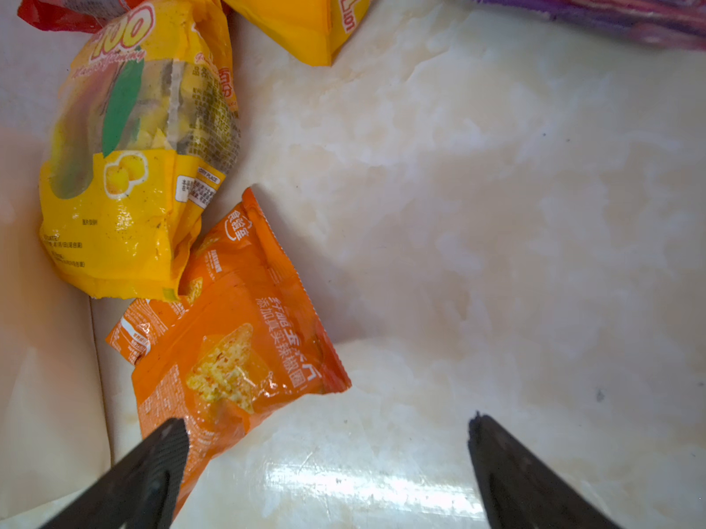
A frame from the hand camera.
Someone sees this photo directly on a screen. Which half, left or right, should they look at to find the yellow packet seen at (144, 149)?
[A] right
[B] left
B
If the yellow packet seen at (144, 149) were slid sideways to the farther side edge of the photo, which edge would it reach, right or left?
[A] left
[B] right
B
